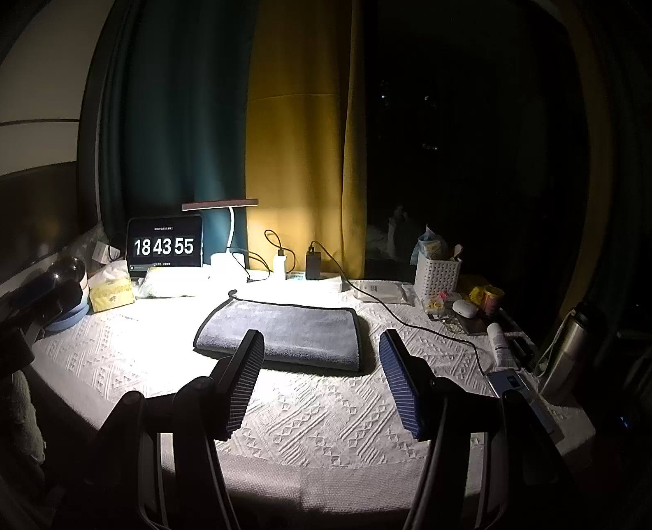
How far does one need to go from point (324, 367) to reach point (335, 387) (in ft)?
0.152

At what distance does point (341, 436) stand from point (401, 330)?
28.1 cm

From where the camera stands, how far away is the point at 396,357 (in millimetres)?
95

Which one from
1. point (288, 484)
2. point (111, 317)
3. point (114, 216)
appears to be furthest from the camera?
point (114, 216)

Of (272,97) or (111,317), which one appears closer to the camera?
(111,317)

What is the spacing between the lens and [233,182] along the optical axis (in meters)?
0.643

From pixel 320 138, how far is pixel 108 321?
66.1cm

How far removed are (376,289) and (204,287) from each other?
1.441ft

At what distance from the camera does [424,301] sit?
0.587m

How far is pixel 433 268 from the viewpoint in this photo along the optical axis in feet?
1.939

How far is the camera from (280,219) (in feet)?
2.201

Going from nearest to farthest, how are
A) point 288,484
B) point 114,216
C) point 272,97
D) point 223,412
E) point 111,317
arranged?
point 223,412 → point 288,484 → point 111,317 → point 272,97 → point 114,216

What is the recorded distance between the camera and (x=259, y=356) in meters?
0.108

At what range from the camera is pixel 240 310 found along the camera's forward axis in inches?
20.90

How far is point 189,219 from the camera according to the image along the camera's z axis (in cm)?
65.9

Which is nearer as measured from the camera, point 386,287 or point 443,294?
point 443,294

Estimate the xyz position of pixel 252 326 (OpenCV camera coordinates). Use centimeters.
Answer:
(-14.5, 12.1, 47.8)

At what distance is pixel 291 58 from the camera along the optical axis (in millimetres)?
466

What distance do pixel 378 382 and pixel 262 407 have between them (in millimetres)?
182

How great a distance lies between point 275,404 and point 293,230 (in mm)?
464

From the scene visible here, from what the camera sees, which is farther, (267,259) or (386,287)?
(267,259)

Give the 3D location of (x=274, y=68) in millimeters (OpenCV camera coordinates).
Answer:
(-126, -491, 485)

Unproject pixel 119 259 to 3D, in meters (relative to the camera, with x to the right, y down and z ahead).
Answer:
(-0.605, -0.018, 0.562)
